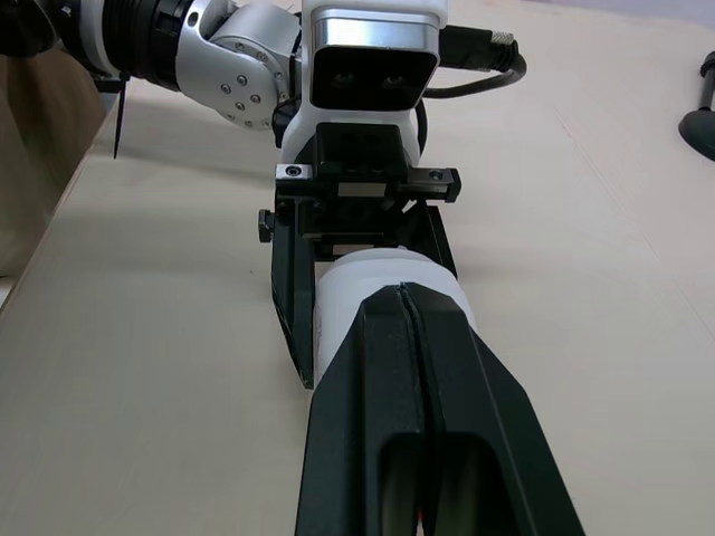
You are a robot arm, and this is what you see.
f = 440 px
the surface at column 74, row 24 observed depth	0.225 m.
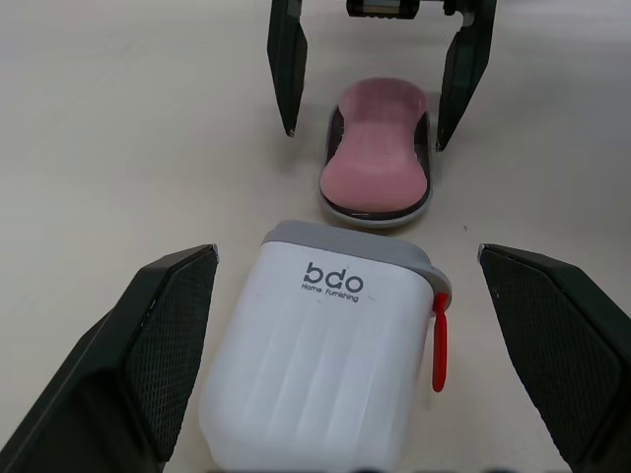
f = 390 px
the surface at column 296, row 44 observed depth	0.183 m.
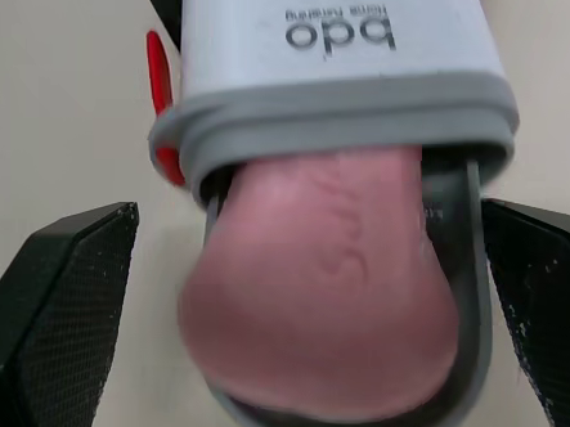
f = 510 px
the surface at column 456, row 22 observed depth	0.089 m.
